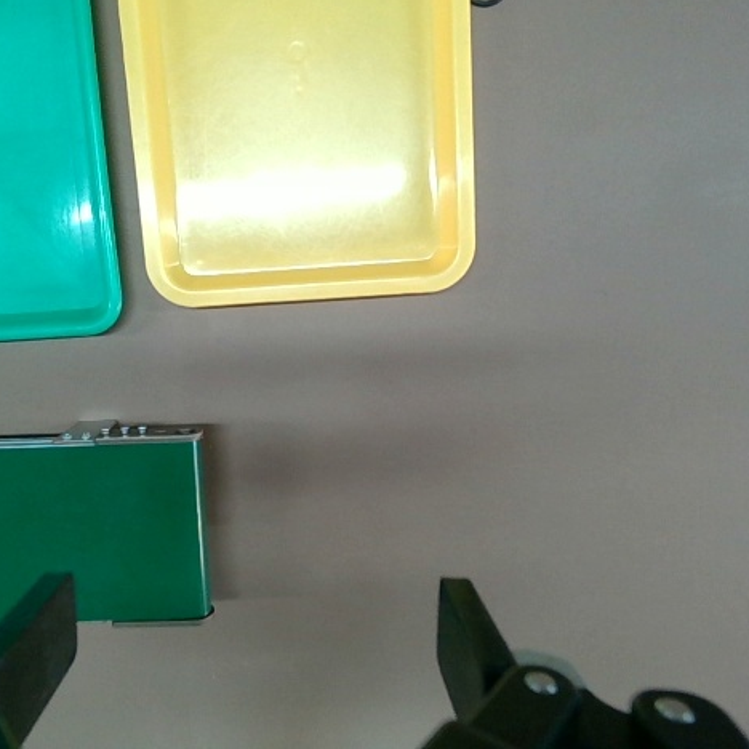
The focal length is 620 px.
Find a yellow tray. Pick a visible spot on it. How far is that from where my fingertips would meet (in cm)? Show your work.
Where the fingertips would meet: pixel (262, 593), depth ≈ 16.4 cm
Yellow tray: pixel (301, 112), depth ≈ 50.3 cm
Forward = object depth - fingertip depth = 50.3 - 16.4 = 33.9 cm
Right of the fingertips ≈ 0.9 cm
Down from the fingertips ≈ -26.7 cm
Straight-line distance = √(forward² + right² + down²) = √(33.9² + 0.9² + (-26.7)²) = 43.2 cm
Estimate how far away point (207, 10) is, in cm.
49.0
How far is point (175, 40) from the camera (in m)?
0.49
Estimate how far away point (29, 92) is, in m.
0.50
